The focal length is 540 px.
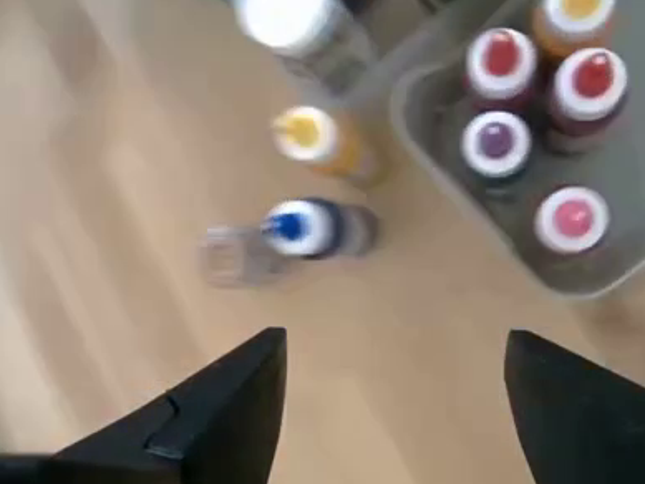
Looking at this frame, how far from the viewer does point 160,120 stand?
0.41 m

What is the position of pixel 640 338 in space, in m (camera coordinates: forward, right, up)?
(0.296, 0.182, -0.056)

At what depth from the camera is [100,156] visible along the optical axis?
0.43m

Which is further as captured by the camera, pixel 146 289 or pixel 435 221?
pixel 146 289

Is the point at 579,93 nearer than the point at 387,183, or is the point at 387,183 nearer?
the point at 579,93

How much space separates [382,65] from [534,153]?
106mm

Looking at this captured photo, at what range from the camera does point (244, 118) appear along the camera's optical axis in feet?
1.26

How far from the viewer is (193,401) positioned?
7.2cm

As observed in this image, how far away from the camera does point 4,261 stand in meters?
0.46

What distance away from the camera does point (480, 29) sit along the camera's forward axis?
0.933 ft

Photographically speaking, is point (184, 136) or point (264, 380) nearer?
point (264, 380)

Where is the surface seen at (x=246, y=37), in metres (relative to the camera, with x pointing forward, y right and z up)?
(0.384, -0.053, 0.144)

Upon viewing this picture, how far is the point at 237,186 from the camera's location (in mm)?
385

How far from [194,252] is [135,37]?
0.17m

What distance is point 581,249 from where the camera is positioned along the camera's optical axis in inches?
8.62

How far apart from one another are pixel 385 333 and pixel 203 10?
10.43 inches

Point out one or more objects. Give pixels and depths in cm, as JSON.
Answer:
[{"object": "white-capped jar", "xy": [287, 2], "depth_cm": 25.4}, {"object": "blue-capped bottle", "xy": [305, 227], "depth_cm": 26.3}]

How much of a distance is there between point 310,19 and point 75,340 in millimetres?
322
